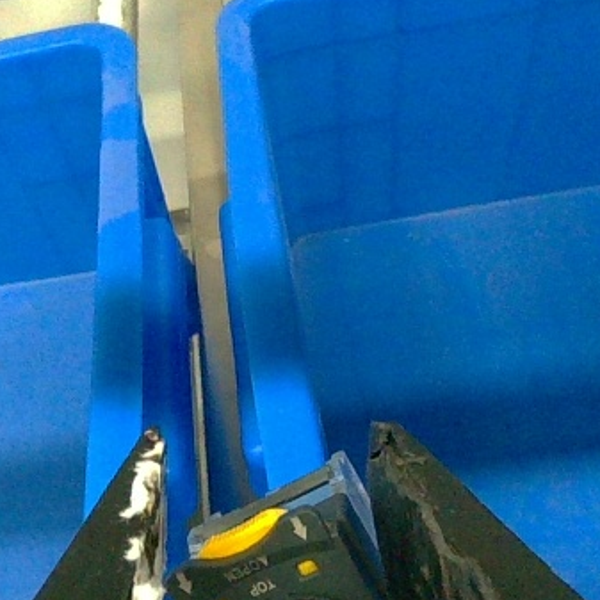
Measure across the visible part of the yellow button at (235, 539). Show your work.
Physical span ≈ 1.1 cm
Edge pixels: (198, 558), (278, 519)
Span in the image = √((278 - 198)² + (558 - 519)²) = 89 px
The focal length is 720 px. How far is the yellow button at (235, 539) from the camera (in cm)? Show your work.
Distance = focal length · physical span / span in the image = 720 · 1.1 / 89 = 8.9 cm
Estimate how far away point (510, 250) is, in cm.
40.0
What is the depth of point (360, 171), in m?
0.388
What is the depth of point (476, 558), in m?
0.073
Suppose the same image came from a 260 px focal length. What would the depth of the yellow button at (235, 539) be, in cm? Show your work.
Distance = focal length · physical span / span in the image = 260 · 1.1 / 89 = 3.2 cm
